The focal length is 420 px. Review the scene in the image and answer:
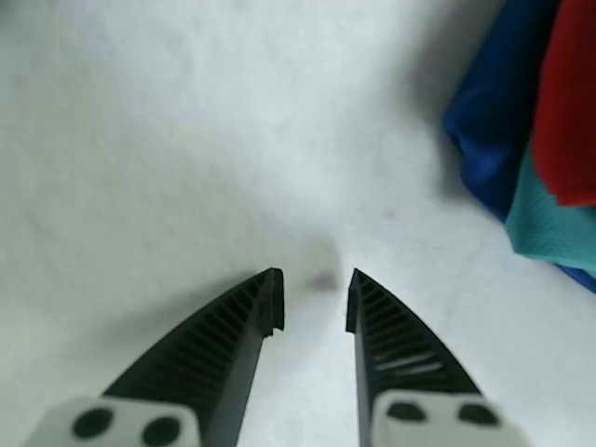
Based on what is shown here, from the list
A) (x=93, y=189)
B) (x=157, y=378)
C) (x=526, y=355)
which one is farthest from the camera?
(x=526, y=355)

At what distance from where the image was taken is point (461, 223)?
0.135 meters

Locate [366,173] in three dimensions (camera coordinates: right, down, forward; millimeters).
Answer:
(18, -15, 128)

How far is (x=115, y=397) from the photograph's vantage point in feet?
0.262

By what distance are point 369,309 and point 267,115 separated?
6.1 centimetres

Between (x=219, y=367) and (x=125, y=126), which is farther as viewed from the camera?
(x=125, y=126)

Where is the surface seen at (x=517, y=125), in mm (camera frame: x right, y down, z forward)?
(56, -27, 113)

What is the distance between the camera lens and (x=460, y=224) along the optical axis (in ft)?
0.442

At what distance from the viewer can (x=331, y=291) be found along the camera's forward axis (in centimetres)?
12.7

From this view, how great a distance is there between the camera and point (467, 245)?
0.445ft

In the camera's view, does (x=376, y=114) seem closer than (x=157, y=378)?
No

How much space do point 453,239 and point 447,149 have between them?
0.094ft

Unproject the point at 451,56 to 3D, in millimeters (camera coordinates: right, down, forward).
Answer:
(45, -52, 131)

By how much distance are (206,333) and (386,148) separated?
75 millimetres

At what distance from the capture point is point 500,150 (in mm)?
114

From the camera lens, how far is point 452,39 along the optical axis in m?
0.131

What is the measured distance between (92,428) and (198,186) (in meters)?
0.066

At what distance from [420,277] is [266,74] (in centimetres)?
7.7

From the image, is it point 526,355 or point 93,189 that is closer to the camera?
point 93,189

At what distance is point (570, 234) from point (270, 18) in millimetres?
97

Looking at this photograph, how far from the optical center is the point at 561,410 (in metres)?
0.147

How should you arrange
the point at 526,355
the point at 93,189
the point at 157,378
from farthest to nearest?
the point at 526,355 > the point at 93,189 > the point at 157,378

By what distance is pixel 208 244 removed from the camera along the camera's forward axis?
11.9 centimetres
